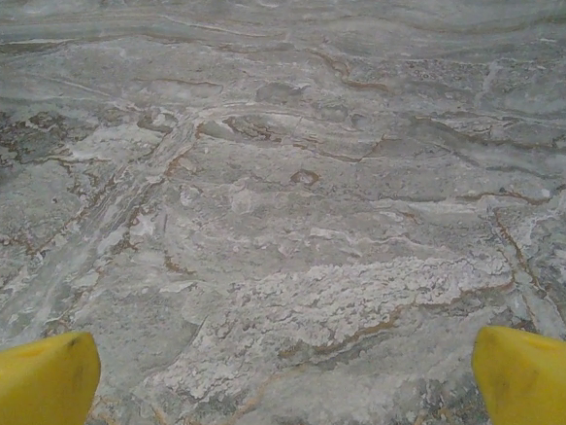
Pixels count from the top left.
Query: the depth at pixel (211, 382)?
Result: That's 14.6cm.
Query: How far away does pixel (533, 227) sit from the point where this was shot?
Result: Its depth is about 18.2cm.
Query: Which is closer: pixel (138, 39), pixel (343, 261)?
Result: Pixel (343, 261) is closer.
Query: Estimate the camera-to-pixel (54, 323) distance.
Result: Roughly 16.2cm.
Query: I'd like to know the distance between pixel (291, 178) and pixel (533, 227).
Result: Somewhere around 12.1cm.
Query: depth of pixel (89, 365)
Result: Depth: 9.2cm.
